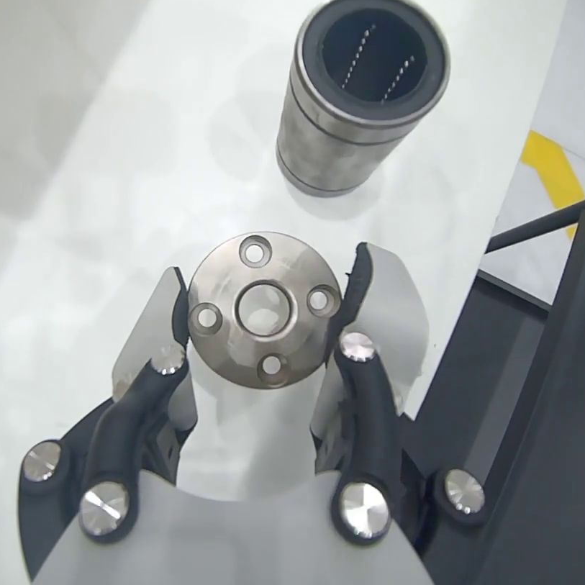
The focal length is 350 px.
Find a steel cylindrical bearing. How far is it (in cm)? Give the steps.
Pixel: (363, 122)
Edges: (296, 40), (402, 139)
Size in pixels = √((402 − 296)² + (139 − 40)²) = 145 px
Actual size ≈ 4.8 cm
Depth = focal length × actual size ÷ size in pixels = 350 × 4.8 ÷ 145 = 11.6 cm
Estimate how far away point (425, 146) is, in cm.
17.9
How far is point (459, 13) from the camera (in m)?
0.19
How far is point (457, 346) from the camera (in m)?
0.73
